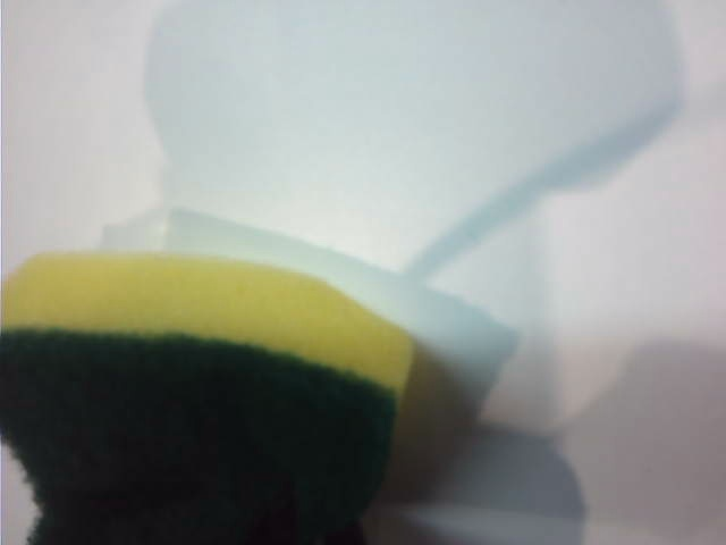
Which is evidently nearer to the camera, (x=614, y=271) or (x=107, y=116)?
(x=614, y=271)

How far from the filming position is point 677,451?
0.07 metres

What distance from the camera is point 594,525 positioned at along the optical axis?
0.08 metres

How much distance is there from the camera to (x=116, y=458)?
8.6cm

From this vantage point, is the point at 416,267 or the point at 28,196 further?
the point at 28,196

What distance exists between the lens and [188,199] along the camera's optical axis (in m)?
0.10

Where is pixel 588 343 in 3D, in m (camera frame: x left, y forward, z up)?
(-0.031, 0.073, -0.010)

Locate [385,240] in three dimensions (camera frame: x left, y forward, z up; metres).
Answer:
(-0.002, 0.081, 0.005)

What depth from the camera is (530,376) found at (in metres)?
0.08

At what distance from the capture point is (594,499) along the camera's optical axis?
7.8 cm

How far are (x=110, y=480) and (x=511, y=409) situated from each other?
0.218ft

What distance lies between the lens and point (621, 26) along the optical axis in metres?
0.06

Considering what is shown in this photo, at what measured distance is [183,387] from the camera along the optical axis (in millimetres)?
86

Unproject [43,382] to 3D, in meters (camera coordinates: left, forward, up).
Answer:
(0.055, 0.087, -0.019)

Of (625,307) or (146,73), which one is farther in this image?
(146,73)

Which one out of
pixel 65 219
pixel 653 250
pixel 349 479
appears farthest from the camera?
pixel 65 219

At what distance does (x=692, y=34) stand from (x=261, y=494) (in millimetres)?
86

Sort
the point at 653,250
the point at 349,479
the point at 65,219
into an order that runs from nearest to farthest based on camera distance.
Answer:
the point at 653,250 < the point at 349,479 < the point at 65,219

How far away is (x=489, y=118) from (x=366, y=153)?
19mm

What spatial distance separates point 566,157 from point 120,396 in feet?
0.26

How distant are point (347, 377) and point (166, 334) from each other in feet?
0.10

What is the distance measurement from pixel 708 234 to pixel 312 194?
2.18 inches

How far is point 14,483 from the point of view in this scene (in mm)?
154
